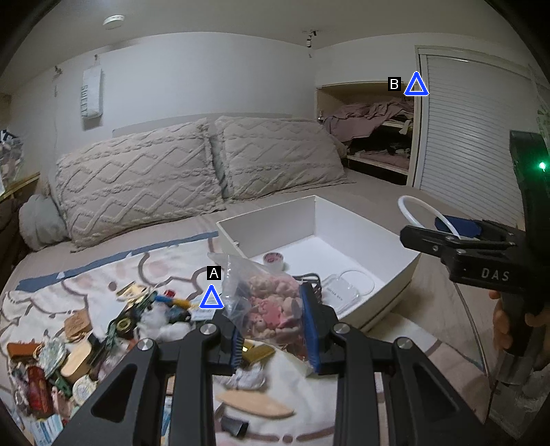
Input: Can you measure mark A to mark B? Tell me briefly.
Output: I get 1.276 m.
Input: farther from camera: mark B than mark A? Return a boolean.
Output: True
